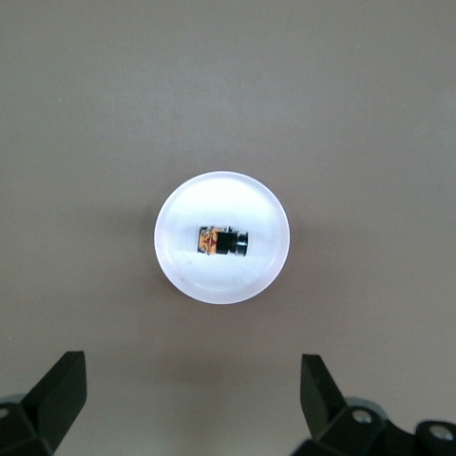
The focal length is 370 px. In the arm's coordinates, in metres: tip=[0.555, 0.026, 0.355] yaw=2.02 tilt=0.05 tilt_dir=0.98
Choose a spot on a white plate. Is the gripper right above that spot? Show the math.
White plate: at (221, 199)
Where the gripper would land: (204, 235)
Gap right in the picture ≈ 0.024 m
Gap up in the picture ≈ 0.046 m
Picture right, in the arm's axes = (cos(yaw), sin(yaw)) = (cos(2.02), sin(2.02)) = (-0.434, 0.901)
Picture up, in the arm's axes = (-sin(yaw), cos(yaw)) = (-0.901, -0.434)
Move = gap right * picture right + gap up * picture up = 0.024 * (-0.434, 0.901) + 0.046 * (-0.901, -0.434) = (-0.052, 0.002) m
Target = tip + move = (0.555, 0.026) + (-0.052, 0.002) = (0.503, 0.028) m
Length of the move = sqrt((-0.052)^2 + 0.002^2) = 0.052 m
Lined up (within 0.02 m)? 0.052 >= 0.02, so no
